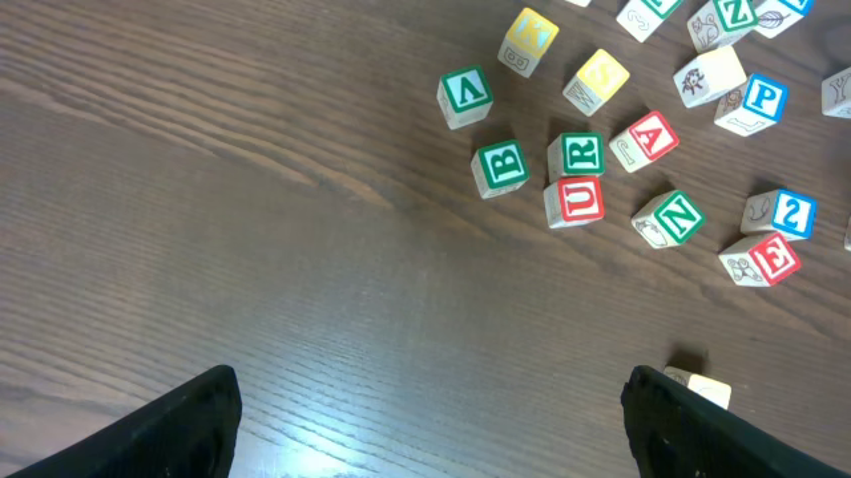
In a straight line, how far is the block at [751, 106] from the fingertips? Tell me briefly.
I estimate 0.349 m.

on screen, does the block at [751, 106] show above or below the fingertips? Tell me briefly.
The block at [751, 106] appears above the fingertips in the photo.

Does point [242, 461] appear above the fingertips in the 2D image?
No.

